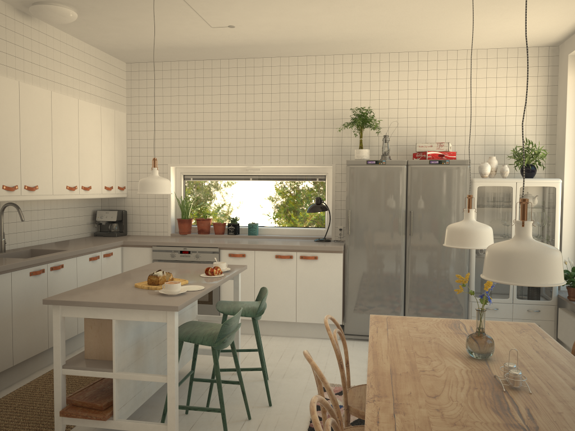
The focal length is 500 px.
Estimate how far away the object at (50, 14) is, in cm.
396.1
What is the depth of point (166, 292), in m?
2.90
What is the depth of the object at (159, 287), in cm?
317.2
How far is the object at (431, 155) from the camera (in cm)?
486.9
